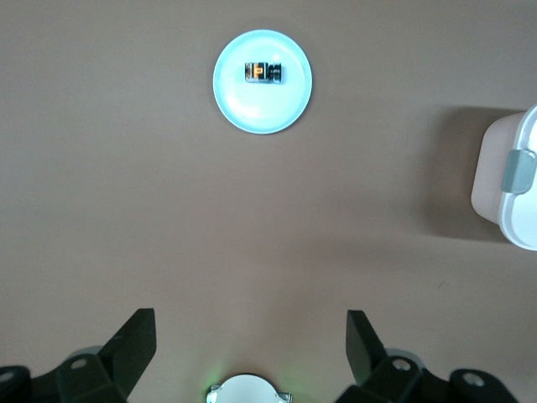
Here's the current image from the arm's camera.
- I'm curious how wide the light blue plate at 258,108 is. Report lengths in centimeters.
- 18.4 centimeters
